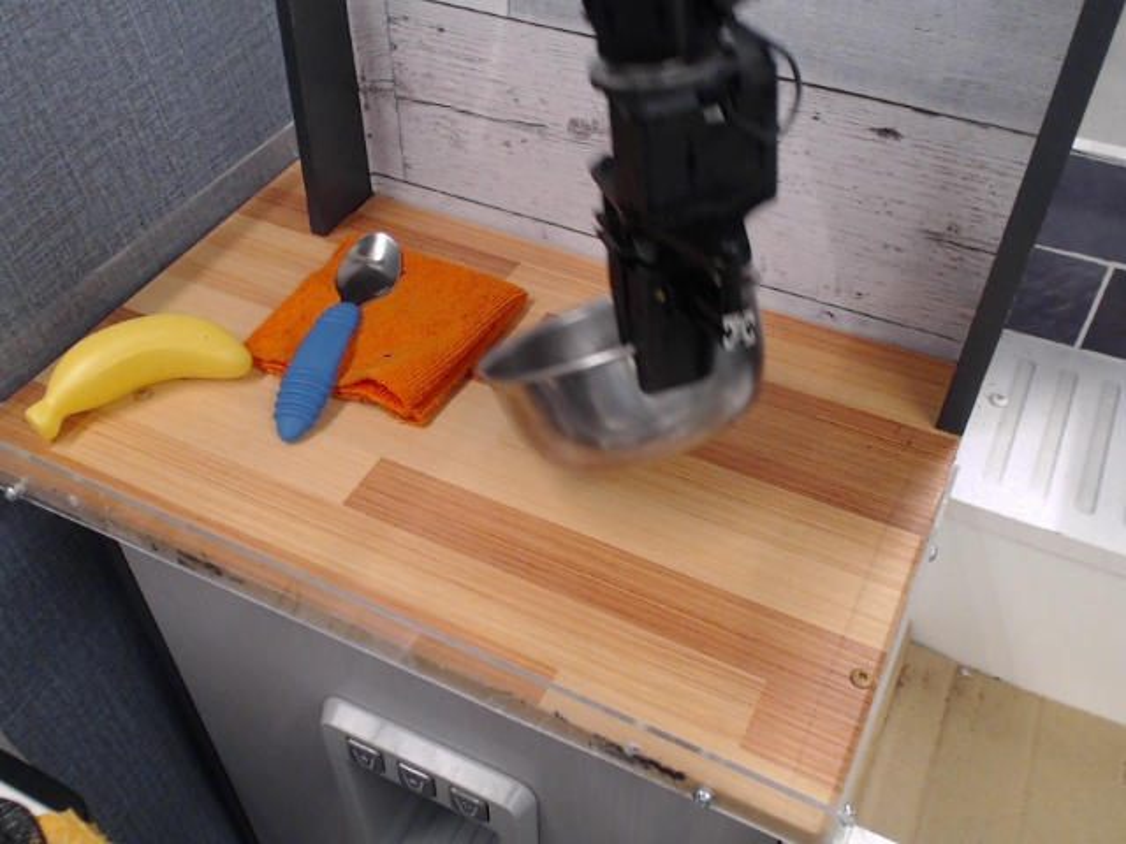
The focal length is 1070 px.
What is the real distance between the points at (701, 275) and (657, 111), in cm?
5.2
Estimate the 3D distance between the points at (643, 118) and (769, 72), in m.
0.042
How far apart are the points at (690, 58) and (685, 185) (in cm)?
3.8
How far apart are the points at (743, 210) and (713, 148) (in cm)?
2.1
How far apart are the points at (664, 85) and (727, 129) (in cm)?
3.0
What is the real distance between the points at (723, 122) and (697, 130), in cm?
0.9
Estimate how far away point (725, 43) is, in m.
0.330
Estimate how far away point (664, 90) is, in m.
0.307
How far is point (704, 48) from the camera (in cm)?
32.0
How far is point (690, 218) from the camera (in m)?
0.329
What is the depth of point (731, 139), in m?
0.329
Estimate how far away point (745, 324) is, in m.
0.320
